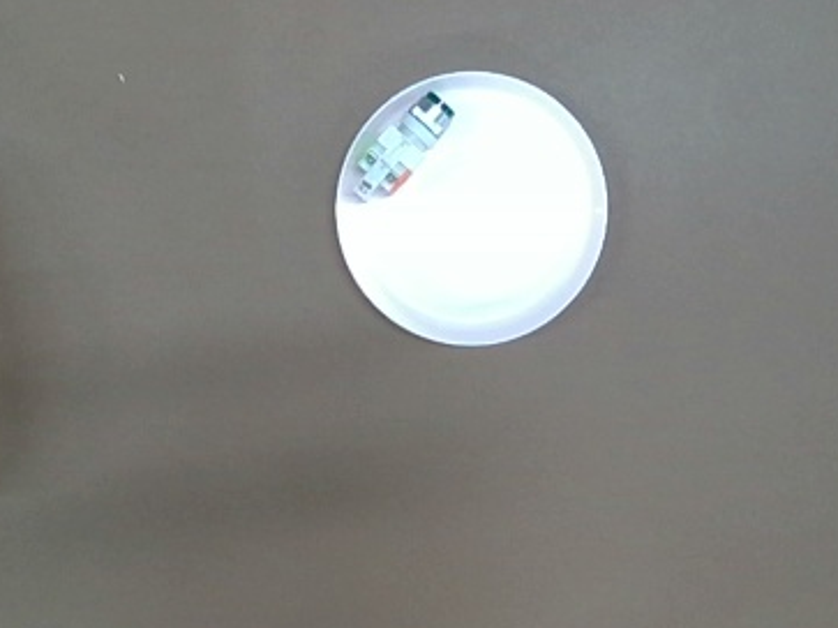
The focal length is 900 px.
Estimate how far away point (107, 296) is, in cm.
63.8
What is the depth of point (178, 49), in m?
0.611
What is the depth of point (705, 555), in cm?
66.0
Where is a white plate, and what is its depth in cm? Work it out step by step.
Position in the image: (485, 241)
Endpoints: (470, 72), (470, 345)
Apparent size = 345 − 72 = 273 px
Actual size ≈ 18.4 cm
Distance from the camera = focal length × actual size / apparent size = 900 × 18.4 / 273 = 60.7 cm
